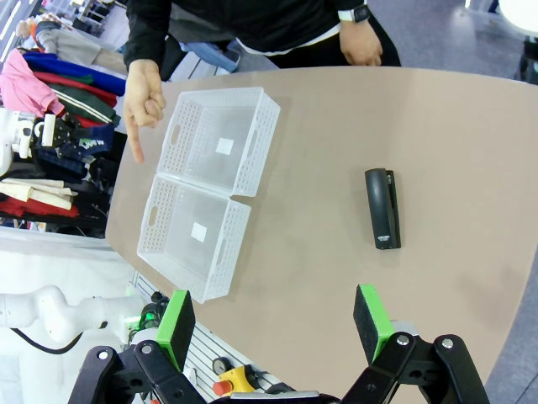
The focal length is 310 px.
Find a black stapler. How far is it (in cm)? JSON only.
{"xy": [380, 178], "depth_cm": 40.7}
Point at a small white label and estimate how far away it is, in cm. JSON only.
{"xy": [198, 231], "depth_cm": 70.1}
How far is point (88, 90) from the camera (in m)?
1.612
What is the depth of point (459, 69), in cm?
116.6
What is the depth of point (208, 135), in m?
0.732
